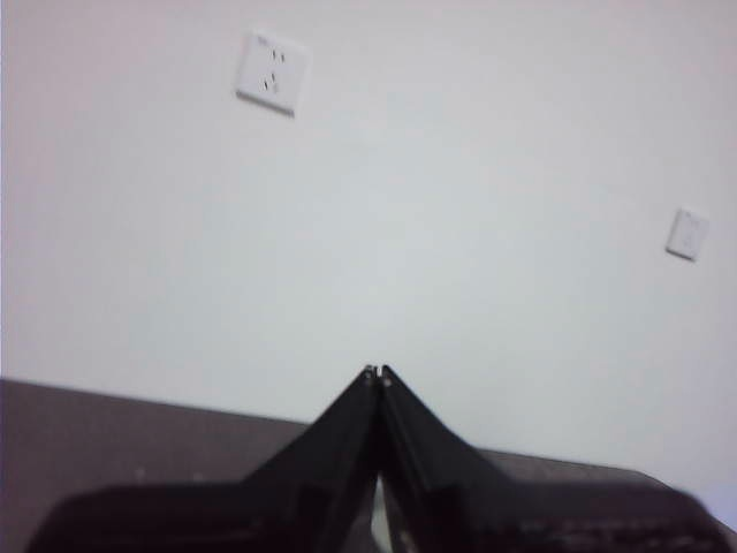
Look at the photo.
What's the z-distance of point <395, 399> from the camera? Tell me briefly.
11.0 centimeters.

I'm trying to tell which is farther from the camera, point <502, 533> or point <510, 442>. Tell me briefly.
point <510, 442>

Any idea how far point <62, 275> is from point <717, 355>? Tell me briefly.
Close to 119.3 centimeters.

